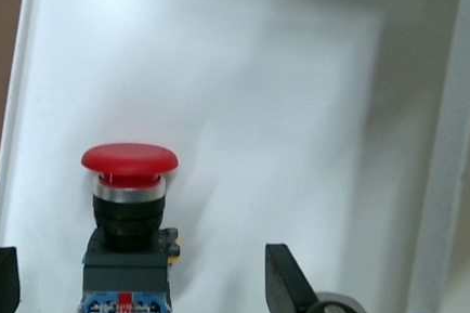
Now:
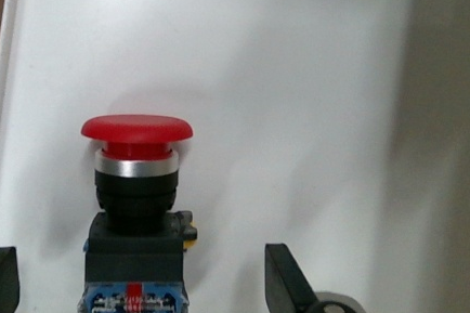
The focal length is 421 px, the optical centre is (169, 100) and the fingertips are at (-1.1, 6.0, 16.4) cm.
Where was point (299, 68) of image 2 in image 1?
[278, 98]
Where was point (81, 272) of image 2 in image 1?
[80, 281]
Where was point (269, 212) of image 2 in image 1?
[248, 227]
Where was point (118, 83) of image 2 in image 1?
[115, 114]
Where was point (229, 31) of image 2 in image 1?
[214, 68]
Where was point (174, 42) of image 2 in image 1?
[165, 78]
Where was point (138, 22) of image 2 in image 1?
[133, 61]
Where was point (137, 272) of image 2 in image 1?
[128, 283]
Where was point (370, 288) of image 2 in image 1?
[340, 280]
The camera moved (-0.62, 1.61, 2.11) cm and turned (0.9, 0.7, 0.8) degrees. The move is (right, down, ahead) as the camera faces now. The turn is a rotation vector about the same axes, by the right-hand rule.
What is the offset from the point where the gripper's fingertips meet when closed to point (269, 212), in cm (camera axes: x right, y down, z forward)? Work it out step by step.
Match in image 1: (248, 227)
Lens distortion: small
Without the rotation = (248, 227) rotated by (-0.9, -0.7, -0.8) degrees = (245, 233)
Disparity in x = 245 - 269 = -24 px
Pixels from centre = 245 - 169 = 76 px
Depth = (focal length * move right - pixels from centre * move ahead) / disparity = (421 * (-0.62) - 76 * 2.11) / (-24) = (-261.02 - 160.36) / (-24) = -421.38 / (-24) = 17.6 cm
Right of the camera = (x - centre x) * depth / focal length = (269 - 169) * 17.6 / 421 = 4.2 cm
Down from the camera = (y - centre y) * depth / focal length = (212 - 100) * 17.6 / 421 = 4.7 cm
Offset = (right, down, depth) - fingertips = (4.2, 4.7, 17.6) - (-1.1, 6.0, 16.4) = (5.3, -1.3, 1.2) cm
Between the fingers? no
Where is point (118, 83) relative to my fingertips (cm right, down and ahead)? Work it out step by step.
Match in image 1: (115, 114)
Lens distortion: small
Without the rotation = (115, 114) rotated by (-0.9, -0.7, -0.8) degrees = (110, 121)
Disparity in y = 121 - 83 = 38 px
Pixels from centre = 121 - 100 = 21 px
Depth = (focal length * move down - pixels from centre * move ahead) / disparity = (421 * 1.61 - 21 * 2.11) / 38 = (677.81 - 44.31) / 38 = 633.5 / 38 = 16.7 cm
Right of the camera = (x - centre x) * depth / focal length = (118 - 169) * 16.7 / 421 = -2.0 cm
Down from the camera = (y - centre y) * depth / focal length = (83 - 100) * 16.7 / 421 = -0.7 cm
Offset = (right, down, depth) - fingertips = (-2.0, -0.7, 16.7) - (-1.1, 6.0, 16.4) = (-0.9, -6.7, 0.3) cm
Between the fingers? no
